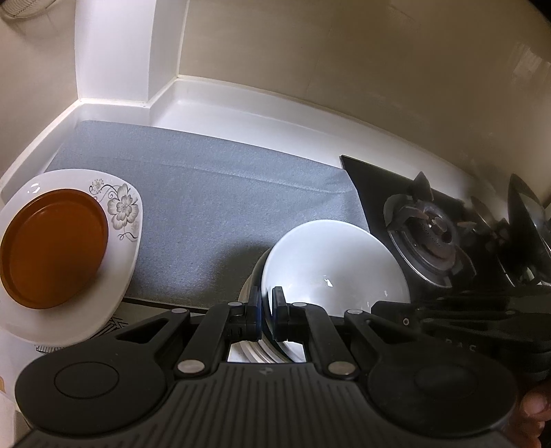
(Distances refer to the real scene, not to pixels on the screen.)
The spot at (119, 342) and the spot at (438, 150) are 0.745 metres apart.
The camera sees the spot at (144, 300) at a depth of 0.229 metres.
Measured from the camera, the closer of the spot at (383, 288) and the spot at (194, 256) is the spot at (383, 288).
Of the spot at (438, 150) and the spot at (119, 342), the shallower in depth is the spot at (119, 342).
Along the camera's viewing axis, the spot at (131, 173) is 0.316 metres out.
